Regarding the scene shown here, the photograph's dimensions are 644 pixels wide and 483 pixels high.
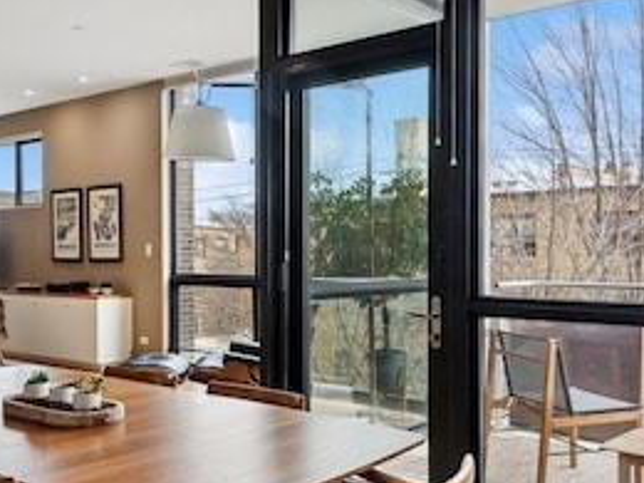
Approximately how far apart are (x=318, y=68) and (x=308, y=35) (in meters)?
0.20

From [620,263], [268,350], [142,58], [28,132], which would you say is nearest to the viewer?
[620,263]

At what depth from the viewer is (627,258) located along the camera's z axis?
113 inches

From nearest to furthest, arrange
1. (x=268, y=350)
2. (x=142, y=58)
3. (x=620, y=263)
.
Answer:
(x=620, y=263), (x=268, y=350), (x=142, y=58)

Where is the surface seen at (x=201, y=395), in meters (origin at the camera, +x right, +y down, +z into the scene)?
(-0.41, 0.52, 2.58)

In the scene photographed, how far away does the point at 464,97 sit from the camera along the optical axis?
3075 millimetres

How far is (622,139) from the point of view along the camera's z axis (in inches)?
116

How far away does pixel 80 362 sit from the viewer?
746 cm

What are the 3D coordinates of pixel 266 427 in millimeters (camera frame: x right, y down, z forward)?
(-153, 507, 2075)

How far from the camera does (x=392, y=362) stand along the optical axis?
11.4ft

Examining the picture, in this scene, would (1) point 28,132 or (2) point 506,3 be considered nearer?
(2) point 506,3

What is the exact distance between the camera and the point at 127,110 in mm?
7662

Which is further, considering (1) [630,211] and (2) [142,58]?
(2) [142,58]

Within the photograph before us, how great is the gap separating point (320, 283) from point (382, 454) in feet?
5.87

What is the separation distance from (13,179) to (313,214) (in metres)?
6.61

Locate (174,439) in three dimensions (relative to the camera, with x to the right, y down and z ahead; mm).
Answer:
(-378, 508, 1943)

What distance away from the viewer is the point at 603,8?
3036 millimetres

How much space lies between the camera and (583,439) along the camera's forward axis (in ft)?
10.1

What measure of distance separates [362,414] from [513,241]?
3.51 ft

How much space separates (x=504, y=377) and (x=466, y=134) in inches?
38.8

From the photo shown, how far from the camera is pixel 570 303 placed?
9.42ft

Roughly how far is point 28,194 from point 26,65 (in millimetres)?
2501

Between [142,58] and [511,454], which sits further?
[142,58]
